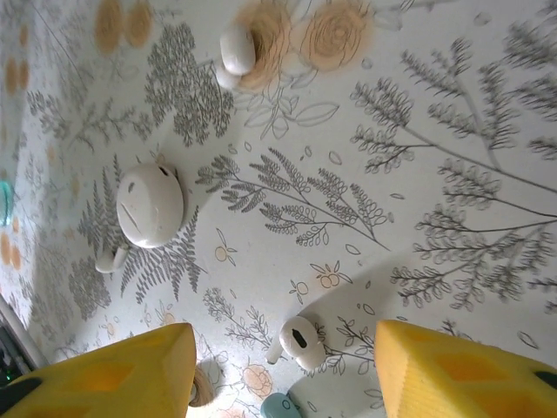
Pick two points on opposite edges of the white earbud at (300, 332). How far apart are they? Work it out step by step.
Physical size: about 1.7 cm
Opposite edges: (295, 359), (303, 318)
Size in the image = sqrt((303 - 295)^2 + (359 - 318)^2) = 42 px
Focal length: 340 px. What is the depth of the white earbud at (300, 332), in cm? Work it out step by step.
Distance from the camera = focal length * physical size / size in the image = 340 * 1.7 / 42 = 13.8 cm
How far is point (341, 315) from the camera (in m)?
0.14
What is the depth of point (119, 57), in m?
0.23
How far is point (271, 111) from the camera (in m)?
0.15
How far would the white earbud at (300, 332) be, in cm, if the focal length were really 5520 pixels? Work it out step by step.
Distance from the camera = focal length * physical size / size in the image = 5520 * 1.7 / 42 = 223.4 cm
